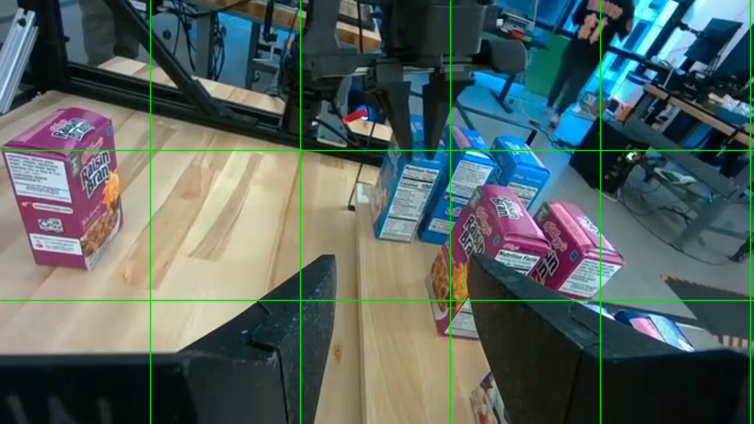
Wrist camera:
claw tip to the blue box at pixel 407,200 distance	11.9 inches
